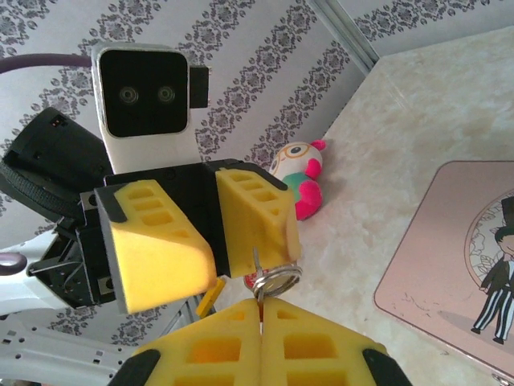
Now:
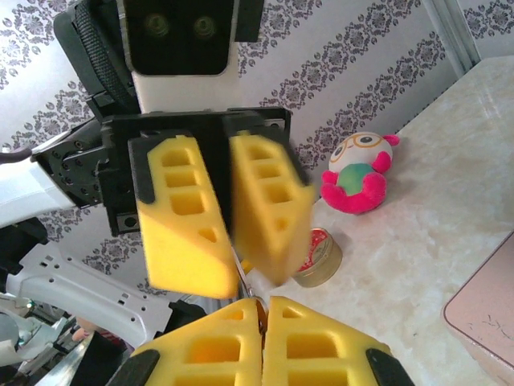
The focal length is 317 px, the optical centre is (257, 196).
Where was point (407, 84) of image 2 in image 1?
[323, 89]
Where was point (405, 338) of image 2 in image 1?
[359, 325]
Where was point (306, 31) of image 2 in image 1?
[220, 61]
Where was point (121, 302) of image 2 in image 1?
[96, 361]
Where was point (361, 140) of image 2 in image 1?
[292, 151]
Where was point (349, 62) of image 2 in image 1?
[267, 81]
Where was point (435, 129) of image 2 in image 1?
[353, 127]
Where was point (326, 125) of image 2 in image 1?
[259, 141]
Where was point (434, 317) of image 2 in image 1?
hidden
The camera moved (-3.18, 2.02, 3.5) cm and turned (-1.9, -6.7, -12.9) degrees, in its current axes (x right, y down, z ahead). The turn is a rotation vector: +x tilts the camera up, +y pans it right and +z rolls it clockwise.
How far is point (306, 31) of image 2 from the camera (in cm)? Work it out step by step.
In image 1: (220, 61)
Lens distortion: small
Corrected for the turn = (220, 61) rotated by (1.9, 6.7, 12.9) degrees = (289, 48)
Shift in x = 289 − 306 = -17 px
Pixels from centre = 289 − 257 = 32 px
Depth = (focal length × move right − pixels from centre × move ahead) ÷ shift = (317 × (-3.18) − 32 × 3.5) ÷ (-17) = (-1008.06 − 112) ÷ (-17) = -1120.06 ÷ (-17) = 65.9 cm
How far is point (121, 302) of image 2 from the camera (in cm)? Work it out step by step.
In image 1: (96, 361)
Lens distortion: small
Corrected for the turn = (96, 361) rotated by (1.9, 6.7, 12.9) degrees = (113, 306)
Shift in x = 113 − 121 = -8 px, too small to triangulate
Depth by eye ≈ 41.5 cm
